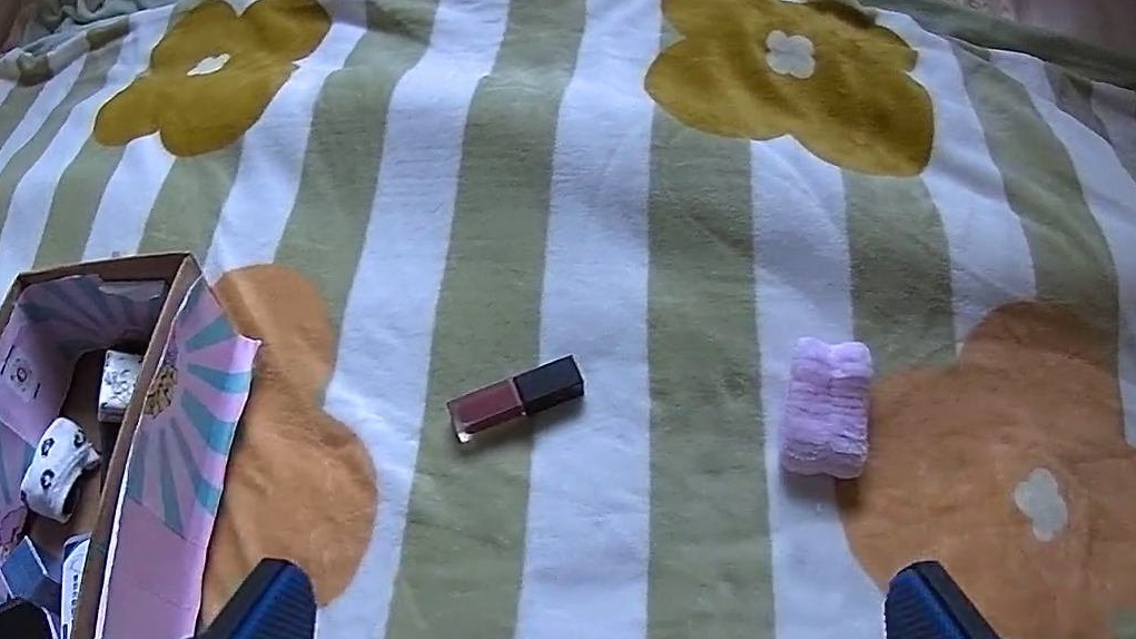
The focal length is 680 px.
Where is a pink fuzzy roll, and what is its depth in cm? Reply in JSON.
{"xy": [825, 405], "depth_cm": 37.6}
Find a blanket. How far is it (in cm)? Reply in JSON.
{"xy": [595, 171], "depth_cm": 46.8}
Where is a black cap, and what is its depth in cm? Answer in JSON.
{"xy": [552, 384], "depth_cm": 40.9}
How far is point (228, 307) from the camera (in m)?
0.446
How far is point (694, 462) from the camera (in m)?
0.401
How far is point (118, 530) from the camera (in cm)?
27.3
